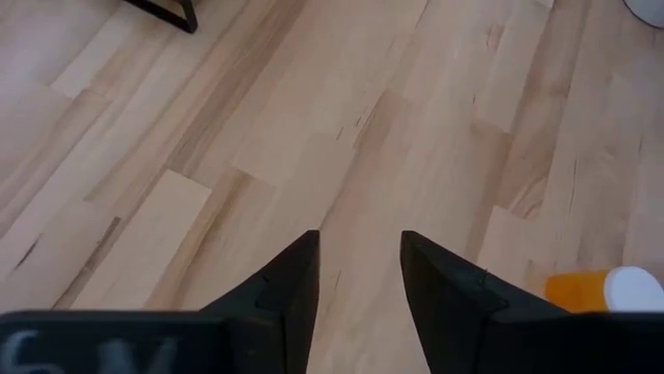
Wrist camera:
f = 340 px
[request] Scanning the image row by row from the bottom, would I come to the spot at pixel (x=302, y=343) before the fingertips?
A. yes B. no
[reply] A. yes
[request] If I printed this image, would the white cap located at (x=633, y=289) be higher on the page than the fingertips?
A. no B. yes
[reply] A. no
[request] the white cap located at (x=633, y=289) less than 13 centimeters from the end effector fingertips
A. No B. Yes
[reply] A. No
